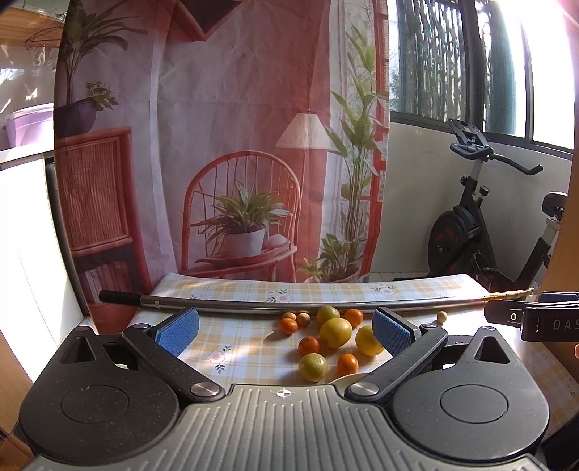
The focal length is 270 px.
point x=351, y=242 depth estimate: 116 centimeters.
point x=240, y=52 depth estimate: 62 centimeters.
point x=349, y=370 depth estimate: 39 centimeters.
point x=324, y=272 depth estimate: 114 centimeters.
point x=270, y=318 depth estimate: 55 centimeters.
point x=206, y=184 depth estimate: 72 centimeters.
